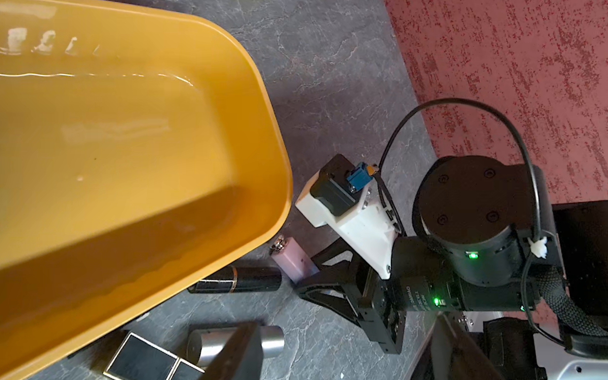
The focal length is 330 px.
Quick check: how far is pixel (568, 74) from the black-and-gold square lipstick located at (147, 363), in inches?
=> Straight line: 28.8 in.
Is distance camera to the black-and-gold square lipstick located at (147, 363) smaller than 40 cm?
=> yes
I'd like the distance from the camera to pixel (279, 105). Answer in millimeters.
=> 383 mm from the camera.
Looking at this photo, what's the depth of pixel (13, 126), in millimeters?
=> 218 mm, roughly.
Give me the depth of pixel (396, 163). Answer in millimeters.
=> The depth is 551 mm.
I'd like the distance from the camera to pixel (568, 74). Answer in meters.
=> Pixel (568, 74) sits about 0.537 m away.
